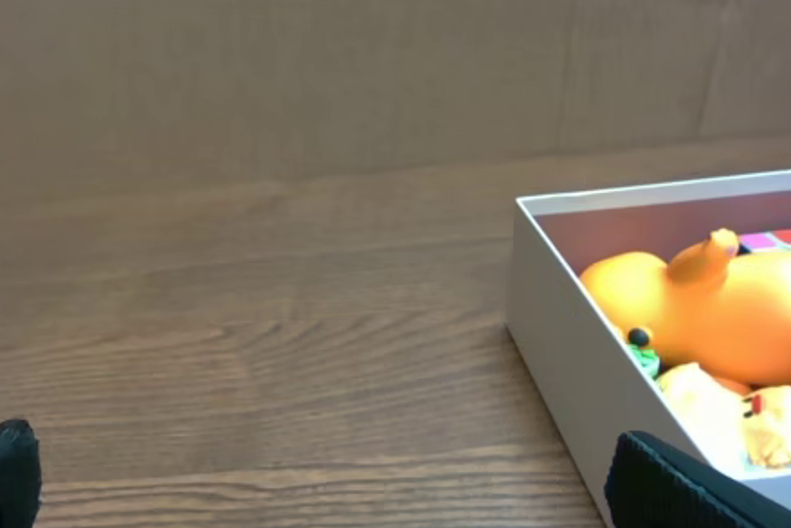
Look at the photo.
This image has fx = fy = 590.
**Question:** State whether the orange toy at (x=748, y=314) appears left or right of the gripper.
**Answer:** right

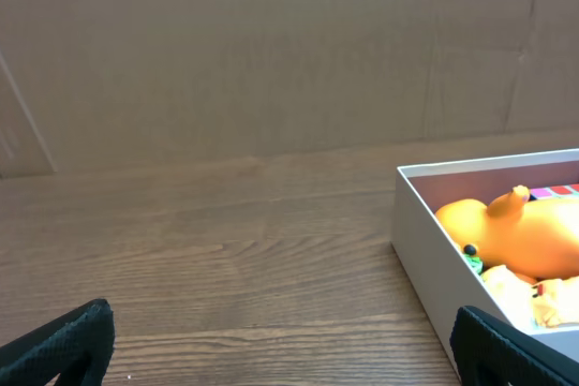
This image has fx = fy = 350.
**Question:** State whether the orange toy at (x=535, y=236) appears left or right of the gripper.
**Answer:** right

